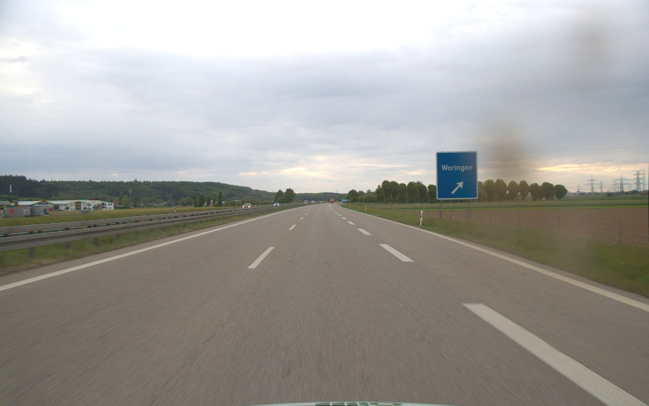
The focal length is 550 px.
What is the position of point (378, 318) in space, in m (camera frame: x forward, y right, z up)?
(7.31, 0.65, -1.51)

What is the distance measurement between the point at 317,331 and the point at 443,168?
31777mm

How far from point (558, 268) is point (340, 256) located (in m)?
5.76

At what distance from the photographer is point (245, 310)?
7773mm

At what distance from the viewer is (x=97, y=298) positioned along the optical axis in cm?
870

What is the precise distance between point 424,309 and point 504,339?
1.88 metres

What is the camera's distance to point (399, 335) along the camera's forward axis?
639 cm

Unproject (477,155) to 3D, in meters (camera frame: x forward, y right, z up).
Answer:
(36.77, 9.97, 2.85)

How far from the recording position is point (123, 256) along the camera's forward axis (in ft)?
50.9

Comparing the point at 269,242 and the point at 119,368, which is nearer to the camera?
the point at 119,368

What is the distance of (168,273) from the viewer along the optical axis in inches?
461

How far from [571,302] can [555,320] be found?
5.31 ft

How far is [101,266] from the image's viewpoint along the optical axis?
13039 millimetres

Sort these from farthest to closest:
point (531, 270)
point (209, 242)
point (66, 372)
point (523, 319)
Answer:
1. point (209, 242)
2. point (531, 270)
3. point (523, 319)
4. point (66, 372)

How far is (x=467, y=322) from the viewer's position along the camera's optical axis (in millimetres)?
7164

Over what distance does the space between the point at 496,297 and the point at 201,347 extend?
17.1ft

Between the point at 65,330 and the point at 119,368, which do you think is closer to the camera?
the point at 119,368

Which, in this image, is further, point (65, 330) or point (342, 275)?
point (342, 275)

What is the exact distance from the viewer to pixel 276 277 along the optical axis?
1121cm

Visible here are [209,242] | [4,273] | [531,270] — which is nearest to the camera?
[4,273]

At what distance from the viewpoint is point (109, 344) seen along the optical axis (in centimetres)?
586

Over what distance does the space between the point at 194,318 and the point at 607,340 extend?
503cm

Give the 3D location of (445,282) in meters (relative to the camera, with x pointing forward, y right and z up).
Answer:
(10.68, 2.26, -1.53)
